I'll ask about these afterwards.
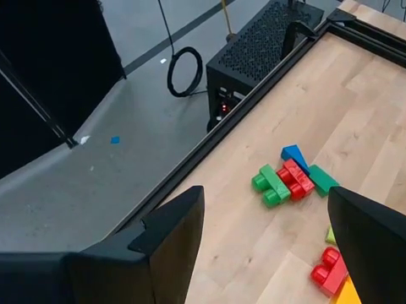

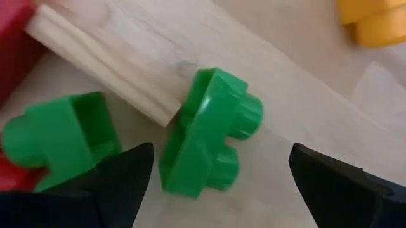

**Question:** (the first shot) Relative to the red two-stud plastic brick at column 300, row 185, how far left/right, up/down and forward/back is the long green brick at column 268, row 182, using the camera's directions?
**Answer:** Left by 5.1 cm / up by 0.4 cm / forward by 0.6 cm

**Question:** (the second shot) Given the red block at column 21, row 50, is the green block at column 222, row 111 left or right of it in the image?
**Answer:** Right

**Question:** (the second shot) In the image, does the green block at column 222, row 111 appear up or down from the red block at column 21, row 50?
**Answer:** Down

